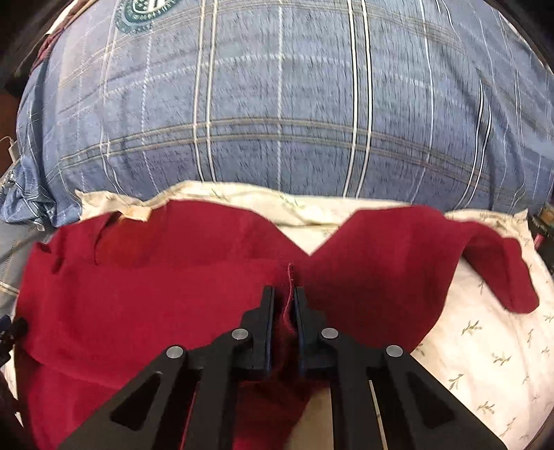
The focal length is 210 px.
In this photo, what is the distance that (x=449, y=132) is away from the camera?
150 mm

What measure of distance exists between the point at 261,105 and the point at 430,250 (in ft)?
0.600

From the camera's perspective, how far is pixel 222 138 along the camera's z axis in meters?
0.185

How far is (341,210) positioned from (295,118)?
3.77 inches

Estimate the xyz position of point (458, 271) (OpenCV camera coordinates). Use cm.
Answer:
(14.3, 2.8, 12.4)

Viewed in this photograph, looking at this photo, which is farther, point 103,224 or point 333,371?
point 103,224

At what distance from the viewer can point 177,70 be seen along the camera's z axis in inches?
6.02

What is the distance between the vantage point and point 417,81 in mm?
135

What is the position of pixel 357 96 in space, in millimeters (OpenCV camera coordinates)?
(71, -129, 156)

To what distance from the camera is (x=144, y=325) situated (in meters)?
0.116

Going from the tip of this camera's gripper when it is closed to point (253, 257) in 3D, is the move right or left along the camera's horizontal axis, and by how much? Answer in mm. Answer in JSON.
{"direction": "left", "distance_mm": 21}

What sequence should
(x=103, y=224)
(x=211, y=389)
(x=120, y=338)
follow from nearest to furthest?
(x=211, y=389) → (x=120, y=338) → (x=103, y=224)

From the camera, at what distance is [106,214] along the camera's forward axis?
0.203 metres

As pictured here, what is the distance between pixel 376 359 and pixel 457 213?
218 millimetres

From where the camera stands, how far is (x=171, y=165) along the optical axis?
0.661ft

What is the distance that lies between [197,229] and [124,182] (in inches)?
5.81

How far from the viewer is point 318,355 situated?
0.069 meters

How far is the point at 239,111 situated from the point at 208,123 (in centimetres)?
3.3

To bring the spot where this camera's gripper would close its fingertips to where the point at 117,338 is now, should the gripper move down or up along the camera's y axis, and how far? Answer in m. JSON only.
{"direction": "down", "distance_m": 0.037}

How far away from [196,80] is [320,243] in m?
0.199

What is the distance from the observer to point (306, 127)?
0.176 m

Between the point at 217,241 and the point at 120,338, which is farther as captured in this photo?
the point at 217,241

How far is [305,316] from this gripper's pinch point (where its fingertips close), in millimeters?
42

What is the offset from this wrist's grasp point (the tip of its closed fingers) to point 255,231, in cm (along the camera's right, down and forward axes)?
(-2.1, -4.0, 3.9)

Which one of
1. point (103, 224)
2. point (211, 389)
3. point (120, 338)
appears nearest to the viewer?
point (211, 389)

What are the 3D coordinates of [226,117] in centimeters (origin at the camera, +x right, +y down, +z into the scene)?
(-5.1, -11.2, 17.5)

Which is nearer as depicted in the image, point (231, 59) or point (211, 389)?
point (211, 389)
